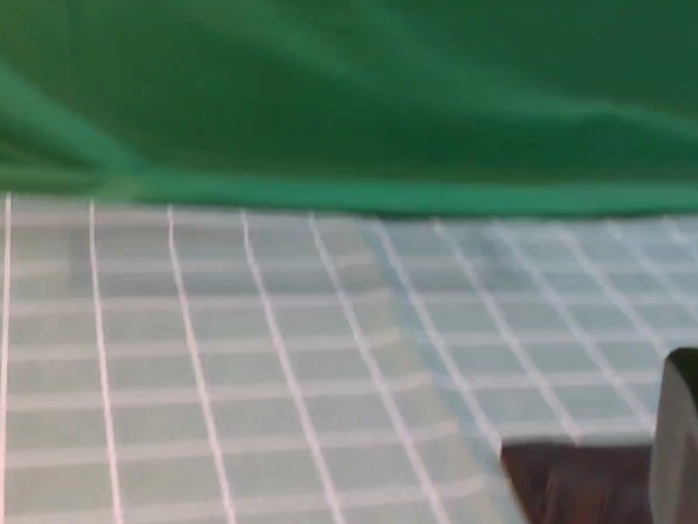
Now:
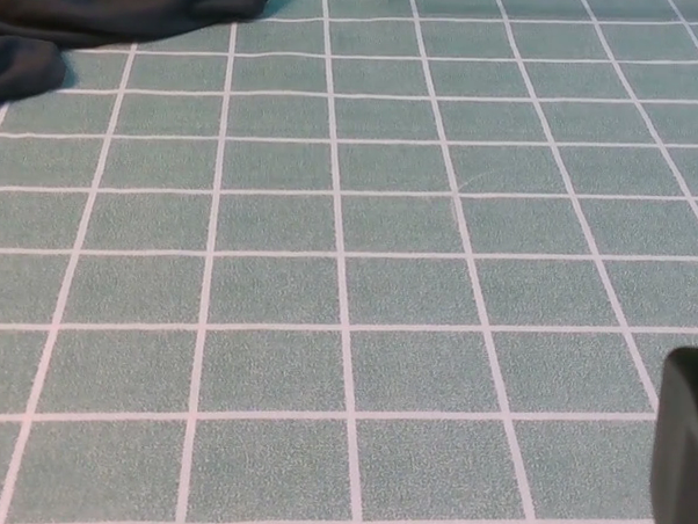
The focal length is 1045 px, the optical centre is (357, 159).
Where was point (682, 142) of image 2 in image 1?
[331, 438]
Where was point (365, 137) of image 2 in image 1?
[34, 455]
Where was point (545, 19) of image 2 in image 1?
[220, 300]
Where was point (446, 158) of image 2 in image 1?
[114, 474]
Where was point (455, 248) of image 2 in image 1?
out of view
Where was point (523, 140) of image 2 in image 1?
[189, 448]
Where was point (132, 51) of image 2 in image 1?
out of view
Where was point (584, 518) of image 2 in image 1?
out of view
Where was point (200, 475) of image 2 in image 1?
out of view
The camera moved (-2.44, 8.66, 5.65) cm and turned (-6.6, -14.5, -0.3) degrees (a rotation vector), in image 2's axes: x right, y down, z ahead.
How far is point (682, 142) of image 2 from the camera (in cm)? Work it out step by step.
In image 1: (331, 438)
Lens distortion: small
With the camera's turn undone = (331, 438) rotated by (6.6, 14.5, 0.3) degrees = (596, 318)
Disparity in y = 318 − 142 = 176 px
Pixels from centre = 318 − 159 = 159 px
Depth = (focal length × move down − pixels from centre × move ahead) / disparity = (1045 × 8.66 − 159 × 5.65) / 176 = (9049.7 − 898.35) / 176 = 8151.35 / 176 = 46.3 cm
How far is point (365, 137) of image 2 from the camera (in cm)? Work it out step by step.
In image 1: (34, 455)
Lens distortion: small
With the camera's turn undone = (34, 455) rotated by (6.6, 14.5, 0.3) degrees = (312, 317)
Disparity in y = 317 − 137 = 180 px
Pixels from centre = 317 − 159 = 158 px
Depth = (focal length × move down − pixels from centre × move ahead) / disparity = (1045 × 8.66 − 158 × 5.65) / 180 = (9049.7 − 892.7) / 180 = 8157 / 180 = 45.3 cm
